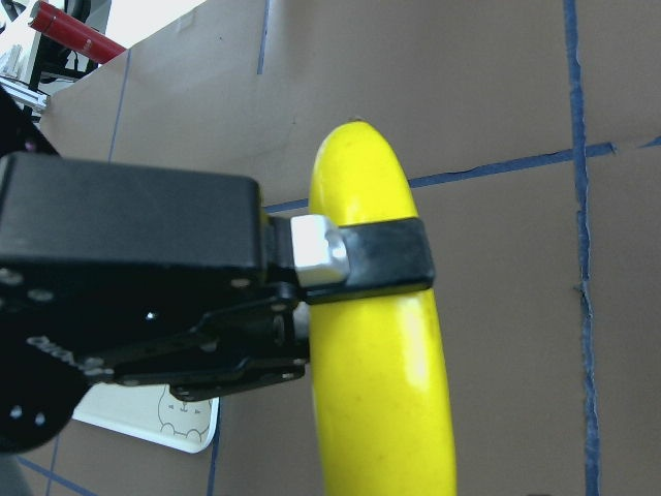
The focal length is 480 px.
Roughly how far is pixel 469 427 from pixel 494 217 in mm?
177

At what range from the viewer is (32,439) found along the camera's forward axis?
0.139 metres

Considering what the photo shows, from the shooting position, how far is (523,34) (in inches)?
17.17

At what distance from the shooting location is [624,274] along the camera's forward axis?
1.134ft

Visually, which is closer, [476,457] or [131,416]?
[476,457]

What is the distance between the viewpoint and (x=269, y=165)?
2.018 feet

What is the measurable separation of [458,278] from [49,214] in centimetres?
36.5

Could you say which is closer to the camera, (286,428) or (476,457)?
(476,457)

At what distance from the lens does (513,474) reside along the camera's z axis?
14.22 inches

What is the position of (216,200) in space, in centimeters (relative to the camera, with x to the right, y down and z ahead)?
(-2.8, -1.1, 11.6)

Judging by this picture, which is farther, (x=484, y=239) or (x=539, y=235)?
(x=484, y=239)

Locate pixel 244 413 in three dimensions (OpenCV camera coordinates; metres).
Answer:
(-0.100, 0.191, 0.545)

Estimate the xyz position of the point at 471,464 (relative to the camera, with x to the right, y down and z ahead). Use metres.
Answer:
(0.112, 0.175, 0.382)

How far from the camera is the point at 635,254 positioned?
344 millimetres

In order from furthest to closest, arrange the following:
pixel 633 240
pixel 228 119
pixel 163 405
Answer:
pixel 228 119
pixel 163 405
pixel 633 240

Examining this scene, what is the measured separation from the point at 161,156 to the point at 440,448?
75.9cm

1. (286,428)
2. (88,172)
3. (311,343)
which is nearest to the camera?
(88,172)

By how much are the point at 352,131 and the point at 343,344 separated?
0.235 ft

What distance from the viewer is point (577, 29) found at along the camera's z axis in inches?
16.00

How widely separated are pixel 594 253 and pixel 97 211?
35.7 cm

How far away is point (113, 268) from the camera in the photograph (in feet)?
0.342

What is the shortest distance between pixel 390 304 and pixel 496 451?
0.986 ft

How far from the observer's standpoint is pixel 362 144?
0.156 metres
